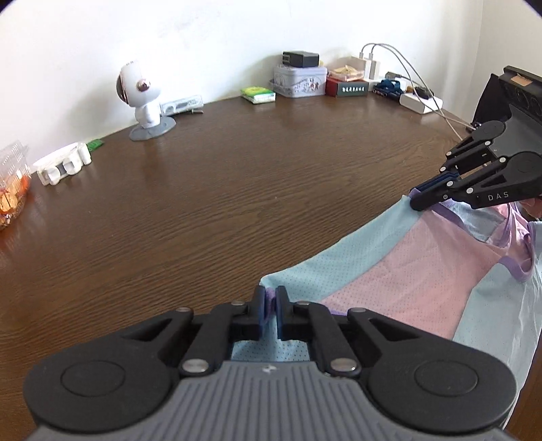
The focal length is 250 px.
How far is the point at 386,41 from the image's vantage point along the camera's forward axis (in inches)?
21.30

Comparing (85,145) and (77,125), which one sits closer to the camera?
(85,145)

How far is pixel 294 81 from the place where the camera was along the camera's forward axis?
452mm

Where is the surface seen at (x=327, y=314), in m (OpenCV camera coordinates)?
(0.022, 0.033, 0.096)

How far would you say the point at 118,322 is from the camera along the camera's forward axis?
161 mm

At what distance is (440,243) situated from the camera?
8.08 inches

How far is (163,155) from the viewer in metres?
0.319

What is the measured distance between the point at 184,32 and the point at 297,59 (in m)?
0.234

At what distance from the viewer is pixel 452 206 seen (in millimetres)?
242

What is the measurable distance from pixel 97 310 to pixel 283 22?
595mm

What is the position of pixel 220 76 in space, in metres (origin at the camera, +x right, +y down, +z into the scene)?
(-0.106, -0.316, 0.449)

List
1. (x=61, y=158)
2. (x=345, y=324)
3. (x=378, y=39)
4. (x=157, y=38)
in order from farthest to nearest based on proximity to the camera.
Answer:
(x=378, y=39) → (x=157, y=38) → (x=61, y=158) → (x=345, y=324)

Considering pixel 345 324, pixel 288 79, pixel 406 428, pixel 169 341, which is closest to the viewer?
pixel 406 428

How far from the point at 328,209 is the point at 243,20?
43.5cm

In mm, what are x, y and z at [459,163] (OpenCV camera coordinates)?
(201, -72, 211)

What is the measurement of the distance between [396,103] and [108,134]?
2.080ft

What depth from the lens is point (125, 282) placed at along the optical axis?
0.185 metres

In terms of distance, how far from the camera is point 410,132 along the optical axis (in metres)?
0.392

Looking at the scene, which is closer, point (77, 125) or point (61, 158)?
point (61, 158)

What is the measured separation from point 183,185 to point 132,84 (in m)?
0.200

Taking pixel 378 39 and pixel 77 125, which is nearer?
pixel 77 125

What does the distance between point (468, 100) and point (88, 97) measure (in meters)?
1.642

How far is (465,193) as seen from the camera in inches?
6.94
